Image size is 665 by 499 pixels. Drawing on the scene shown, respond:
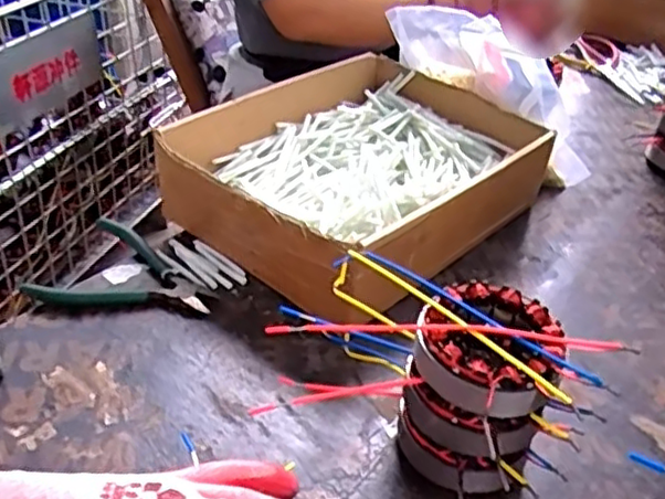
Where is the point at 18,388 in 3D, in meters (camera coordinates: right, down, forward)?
(-0.221, 0.097, 0.497)

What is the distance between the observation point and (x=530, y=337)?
407 mm

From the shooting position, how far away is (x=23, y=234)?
114.9 centimetres

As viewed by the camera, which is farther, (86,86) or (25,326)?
(86,86)

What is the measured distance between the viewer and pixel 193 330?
0.55 m

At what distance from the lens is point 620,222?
73.5 centimetres

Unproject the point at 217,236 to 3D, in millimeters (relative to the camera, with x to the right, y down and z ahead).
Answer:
(-104, -11, 635)

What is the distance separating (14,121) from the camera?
1069 millimetres

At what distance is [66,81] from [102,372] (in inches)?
28.68

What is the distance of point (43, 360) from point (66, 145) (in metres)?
0.74

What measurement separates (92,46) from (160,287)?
813mm

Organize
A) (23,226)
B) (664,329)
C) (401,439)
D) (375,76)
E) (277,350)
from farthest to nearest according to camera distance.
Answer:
(23,226), (375,76), (664,329), (277,350), (401,439)

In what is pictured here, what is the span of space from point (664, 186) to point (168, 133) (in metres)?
0.56

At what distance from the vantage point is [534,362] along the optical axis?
395 mm

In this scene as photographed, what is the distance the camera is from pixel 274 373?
0.52 metres

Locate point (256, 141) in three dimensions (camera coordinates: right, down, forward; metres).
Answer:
(-0.076, -0.108, 0.707)

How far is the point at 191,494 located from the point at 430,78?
1.800 ft

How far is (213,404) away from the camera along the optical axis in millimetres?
496

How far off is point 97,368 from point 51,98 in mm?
720

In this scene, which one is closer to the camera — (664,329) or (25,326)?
(25,326)

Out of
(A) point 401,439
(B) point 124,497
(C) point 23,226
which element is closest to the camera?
(B) point 124,497

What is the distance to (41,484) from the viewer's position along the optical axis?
344mm

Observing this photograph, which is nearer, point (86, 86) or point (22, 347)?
point (22, 347)
